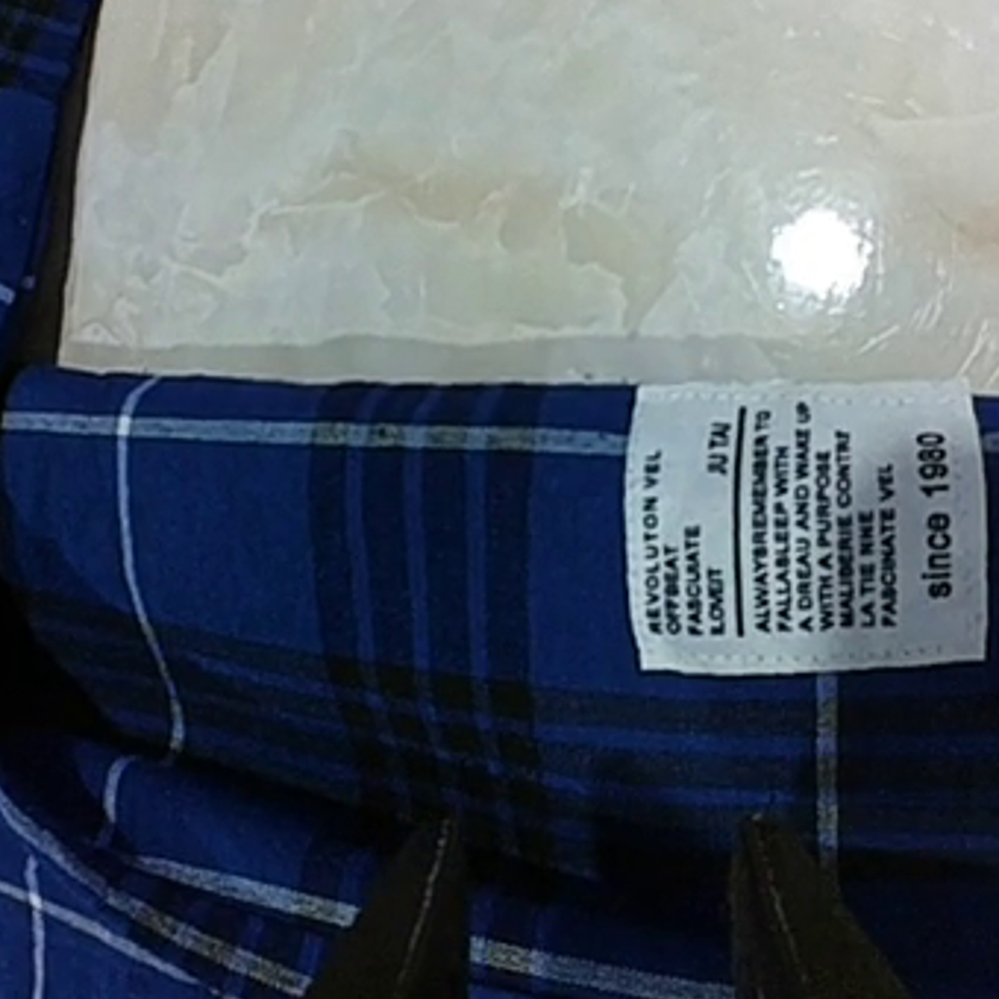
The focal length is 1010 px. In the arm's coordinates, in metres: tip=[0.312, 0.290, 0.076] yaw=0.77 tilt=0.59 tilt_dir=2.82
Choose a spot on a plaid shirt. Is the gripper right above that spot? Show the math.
Plaid shirt: at (42, 753)
Where the gripper would land: (690, 744)
Offset right in the image ≈ -0.121 m
Offset up in the image ≈ -0.015 m
Image right, in the arm's axes = (cos(yaw), sin(yaw)) = (cos(0.77), sin(0.77)) = (0.718, 0.696)
Image up, in the arm's axes = (-sin(yaw), cos(yaw)) = (-0.696, 0.718)
Move = offset right × image right + offset up × image up = -0.121 × (0.718, 0.696) + (-0.015) × (-0.696, 0.718) = (-0.076, -0.095) m
Target = tip + move = (0.312, 0.290) + (-0.076, -0.095) = (0.236, 0.195) m
Distance to move = √((-0.076)² + (-0.095)²) = 0.122 m
Lined up (within 0.02 m)? 0.122 ≥ 0.02, so no
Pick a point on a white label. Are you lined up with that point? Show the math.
White label: at (806, 518)
Where the gripper would land: (690, 744)
Offset right in the image ≈ 0.017 m
Offset up in the image ≈ 0.034 m
Image right, in the arm's axes = (cos(yaw), sin(yaw)) = (cos(0.77), sin(0.77)) = (0.718, 0.696)
Image up, in the arm's axes = (-sin(yaw), cos(yaw)) = (-0.696, 0.718)
Move = offset right × image right + offset up × image up = 0.017 × (0.718, 0.696) + 0.034 × (-0.696, 0.718) = (-0.011, 0.036) m
Target = tip + move = (0.312, 0.290) + (-0.011, 0.036) = (0.301, 0.326) m
Distance to move = √((-0.011)² + 0.036²) = 0.038 m
Lined up (within 0.02 m)? 0.038 ≥ 0.02, so no
